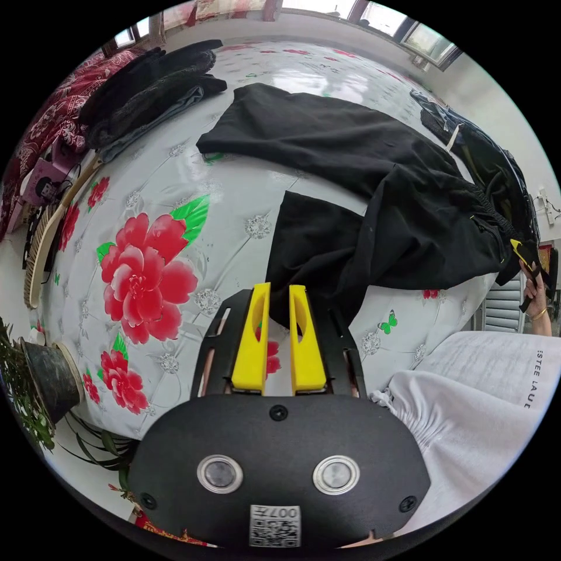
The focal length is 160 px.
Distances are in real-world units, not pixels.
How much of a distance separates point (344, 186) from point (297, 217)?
0.089m

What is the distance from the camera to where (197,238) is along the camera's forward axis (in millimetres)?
180

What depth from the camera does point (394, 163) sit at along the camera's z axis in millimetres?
193

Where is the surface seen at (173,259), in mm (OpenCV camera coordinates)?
(-135, -31, 175)

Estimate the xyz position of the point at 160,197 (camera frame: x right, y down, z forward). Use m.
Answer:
(-0.172, -0.123, 0.176)

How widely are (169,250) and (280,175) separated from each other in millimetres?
175

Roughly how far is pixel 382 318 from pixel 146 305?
0.314 metres

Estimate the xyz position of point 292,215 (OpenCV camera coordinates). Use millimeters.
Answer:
(12, -86, 194)

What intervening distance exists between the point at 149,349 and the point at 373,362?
305 millimetres

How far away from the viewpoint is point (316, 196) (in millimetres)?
197

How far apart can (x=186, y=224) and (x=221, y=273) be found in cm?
8.1

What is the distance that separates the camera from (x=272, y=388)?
0.178 m

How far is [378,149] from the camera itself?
205 millimetres

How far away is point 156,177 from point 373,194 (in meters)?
0.325

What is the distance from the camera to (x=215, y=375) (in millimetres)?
61

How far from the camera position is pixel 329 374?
0.064m

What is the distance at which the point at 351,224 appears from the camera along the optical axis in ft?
0.650

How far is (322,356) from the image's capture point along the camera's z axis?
72 mm
